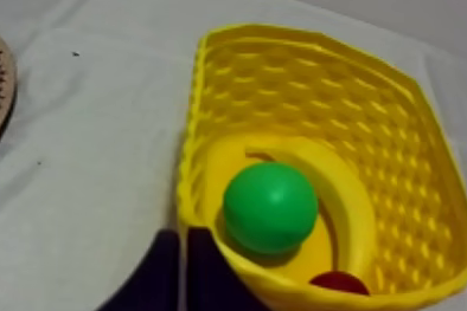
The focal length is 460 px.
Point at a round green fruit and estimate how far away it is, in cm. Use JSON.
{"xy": [269, 207], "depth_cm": 28.5}
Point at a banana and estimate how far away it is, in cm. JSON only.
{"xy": [344, 199], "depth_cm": 33.1}
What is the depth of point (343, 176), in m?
0.345
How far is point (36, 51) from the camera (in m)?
0.445
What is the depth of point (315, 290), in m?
0.185
